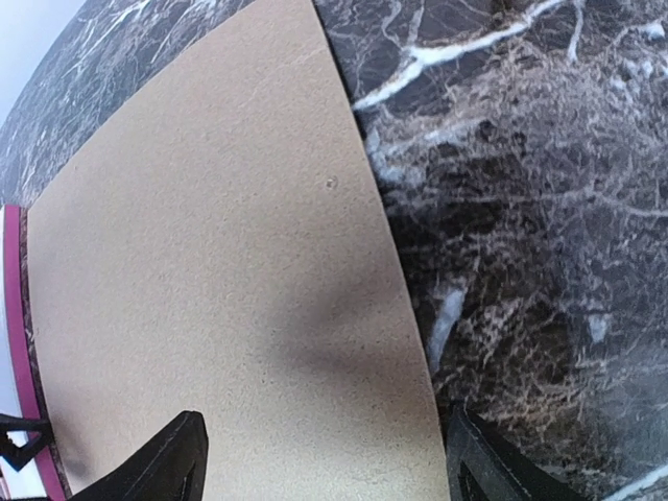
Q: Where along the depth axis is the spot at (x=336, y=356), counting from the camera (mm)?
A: 115 millimetres
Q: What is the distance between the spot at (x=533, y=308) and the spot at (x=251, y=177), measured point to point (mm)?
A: 110 millimetres
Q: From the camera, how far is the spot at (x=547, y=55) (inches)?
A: 3.5 inches
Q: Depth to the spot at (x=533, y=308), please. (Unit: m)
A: 0.089 metres
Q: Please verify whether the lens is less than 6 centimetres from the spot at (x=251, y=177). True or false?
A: false
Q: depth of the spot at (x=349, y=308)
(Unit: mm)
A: 114 millimetres
